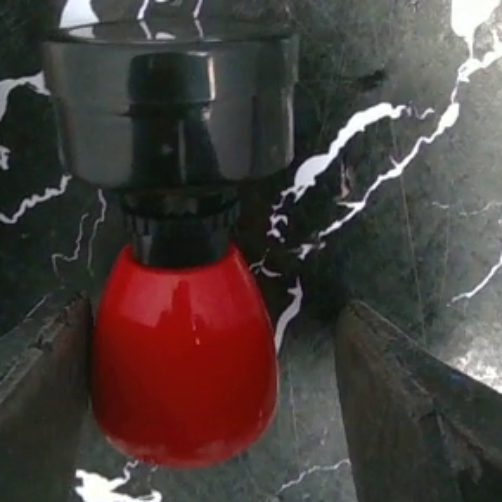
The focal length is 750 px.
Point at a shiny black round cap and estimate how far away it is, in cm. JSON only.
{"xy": [172, 89], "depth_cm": 10.4}
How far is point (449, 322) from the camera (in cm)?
15.0
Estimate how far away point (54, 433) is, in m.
0.124
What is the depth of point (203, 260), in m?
0.125
